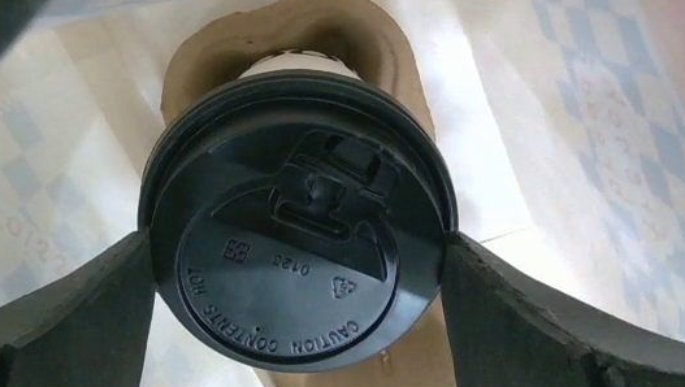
Verify: pixel (255, 283) has smaller depth from the camera than pixel (506, 218).
yep
depth from camera for pixel (112, 356)
Tell me briefly.
The depth of pixel (112, 356) is 10.6 centimeters.
Kindly provide the distance between pixel (137, 311) and pixel (506, 218). Tell me briefly.
The 3D distance between pixel (137, 311) and pixel (506, 218) comes to 26.2 centimeters.
What's the depth to pixel (334, 269)? Tell me briefly.
In this image, the depth of pixel (334, 269) is roughly 15.0 centimeters.
Looking at this photo, what's the depth of pixel (165, 292)? Tell me briefly.
Looking through the camera, pixel (165, 292) is about 14.6 centimeters away.
Can you measure pixel (112, 356) to pixel (334, 269)? Tell me briefly.
The 3D distance between pixel (112, 356) and pixel (334, 269) comes to 6.2 centimeters.
Tell me how far into the scene pixel (341, 243) sits, measured from the camera. Tell me briefly.
From where the picture was taken, pixel (341, 243) is about 14.8 centimeters away.
How far away does pixel (137, 311) sit from the point where this was shot? Tell me briefly.
Pixel (137, 311) appears at a camera distance of 12.2 centimeters.
